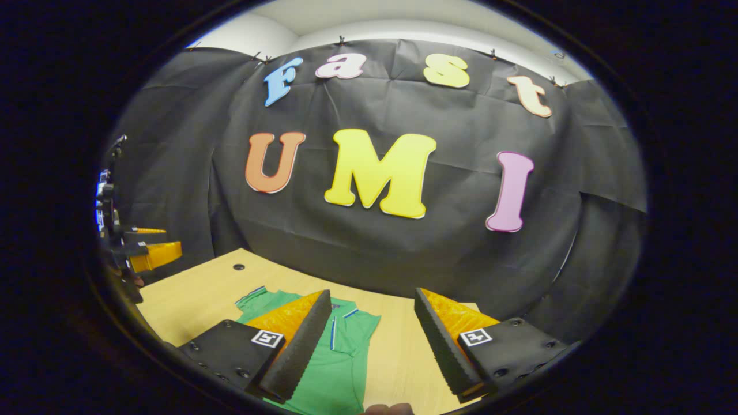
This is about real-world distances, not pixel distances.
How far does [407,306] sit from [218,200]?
3.185ft

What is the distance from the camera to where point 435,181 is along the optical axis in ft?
1.845

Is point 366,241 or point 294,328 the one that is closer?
point 294,328

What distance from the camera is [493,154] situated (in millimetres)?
505

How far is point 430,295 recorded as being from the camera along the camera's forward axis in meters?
0.123

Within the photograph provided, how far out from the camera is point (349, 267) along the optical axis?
26.29 inches

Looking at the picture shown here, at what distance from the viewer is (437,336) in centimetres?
7.6

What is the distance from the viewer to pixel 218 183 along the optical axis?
63.3 cm

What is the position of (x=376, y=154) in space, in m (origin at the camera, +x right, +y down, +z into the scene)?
(0.026, -0.229, 0.604)

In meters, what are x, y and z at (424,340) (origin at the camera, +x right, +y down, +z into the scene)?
(0.162, 0.426, 0.399)

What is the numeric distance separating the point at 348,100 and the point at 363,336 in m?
0.937

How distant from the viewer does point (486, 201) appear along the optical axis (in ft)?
1.699

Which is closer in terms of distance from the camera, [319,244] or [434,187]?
[434,187]

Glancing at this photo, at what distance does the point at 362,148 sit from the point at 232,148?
634mm

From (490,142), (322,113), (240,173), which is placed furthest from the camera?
(240,173)

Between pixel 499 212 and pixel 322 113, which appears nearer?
pixel 499 212

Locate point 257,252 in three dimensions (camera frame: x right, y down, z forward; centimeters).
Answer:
(-54.2, 21.6, 75.6)

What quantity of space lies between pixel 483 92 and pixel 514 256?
76.5cm

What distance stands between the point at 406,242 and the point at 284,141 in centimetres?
66.1

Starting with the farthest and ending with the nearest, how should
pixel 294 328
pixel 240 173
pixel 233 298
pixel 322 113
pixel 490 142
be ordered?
pixel 240 173, pixel 322 113, pixel 490 142, pixel 233 298, pixel 294 328

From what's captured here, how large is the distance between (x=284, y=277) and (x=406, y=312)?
50.0 centimetres

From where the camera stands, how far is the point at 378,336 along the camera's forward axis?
0.416 m

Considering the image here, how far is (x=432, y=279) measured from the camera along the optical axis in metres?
0.602
